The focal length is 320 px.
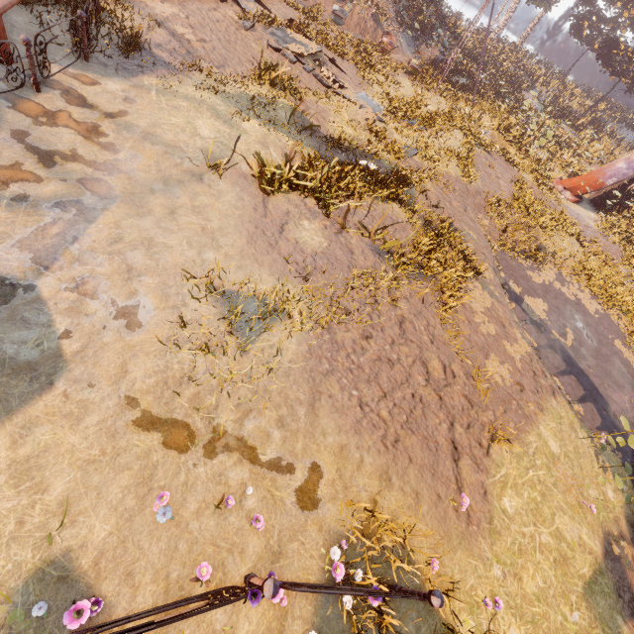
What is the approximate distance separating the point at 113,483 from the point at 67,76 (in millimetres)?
8733

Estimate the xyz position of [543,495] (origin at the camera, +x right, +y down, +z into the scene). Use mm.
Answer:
(4471, 3532, 6262)

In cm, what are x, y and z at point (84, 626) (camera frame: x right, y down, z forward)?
(-223, 297, 304)

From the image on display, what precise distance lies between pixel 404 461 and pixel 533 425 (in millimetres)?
3965

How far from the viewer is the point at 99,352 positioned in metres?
4.41

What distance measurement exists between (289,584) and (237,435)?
6.08 ft

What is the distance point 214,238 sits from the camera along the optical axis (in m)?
6.33

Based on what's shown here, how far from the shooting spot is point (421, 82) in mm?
21656

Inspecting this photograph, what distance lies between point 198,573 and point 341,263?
19.7 ft

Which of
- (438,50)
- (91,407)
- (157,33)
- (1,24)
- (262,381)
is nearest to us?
(91,407)

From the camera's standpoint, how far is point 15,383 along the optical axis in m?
3.83

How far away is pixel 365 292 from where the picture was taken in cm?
706

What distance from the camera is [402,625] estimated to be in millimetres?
3881

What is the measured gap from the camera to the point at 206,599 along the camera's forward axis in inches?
124

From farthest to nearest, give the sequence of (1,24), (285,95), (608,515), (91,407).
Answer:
(285,95), (608,515), (1,24), (91,407)

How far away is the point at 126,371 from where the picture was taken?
4.40 m

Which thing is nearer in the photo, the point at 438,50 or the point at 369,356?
the point at 369,356

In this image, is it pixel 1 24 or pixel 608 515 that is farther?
pixel 608 515

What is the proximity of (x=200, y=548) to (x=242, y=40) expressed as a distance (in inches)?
646

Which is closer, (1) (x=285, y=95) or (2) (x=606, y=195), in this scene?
(1) (x=285, y=95)

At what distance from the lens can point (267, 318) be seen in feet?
19.1

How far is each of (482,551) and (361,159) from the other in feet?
33.2

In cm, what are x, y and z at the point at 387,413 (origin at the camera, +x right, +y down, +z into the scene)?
(130, 178, 583)
